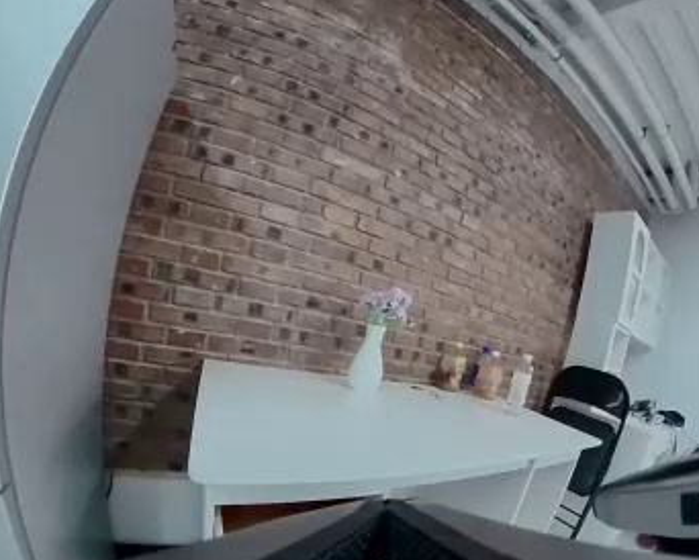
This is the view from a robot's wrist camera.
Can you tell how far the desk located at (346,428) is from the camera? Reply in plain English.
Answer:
The estimated depth of the desk located at (346,428) from the camera is 58.2 cm.
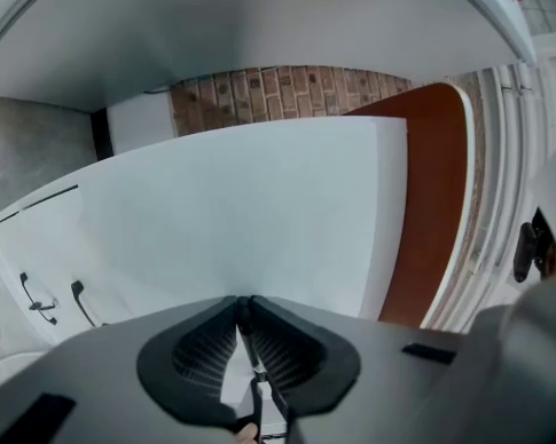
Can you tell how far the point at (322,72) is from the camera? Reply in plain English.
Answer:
The estimated depth of the point at (322,72) from the camera is 56.2 cm.
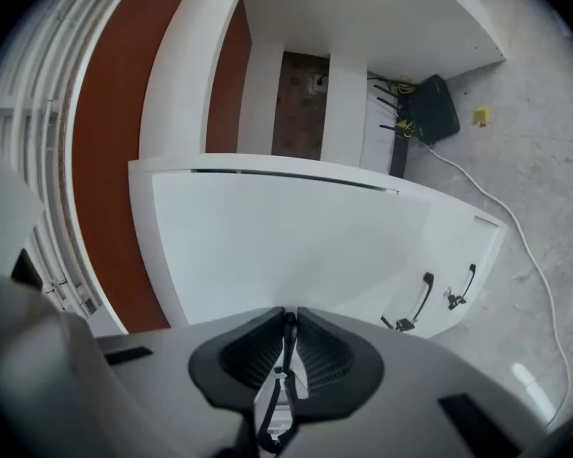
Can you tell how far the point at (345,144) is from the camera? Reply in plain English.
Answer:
The estimated depth of the point at (345,144) from the camera is 47.8 cm.
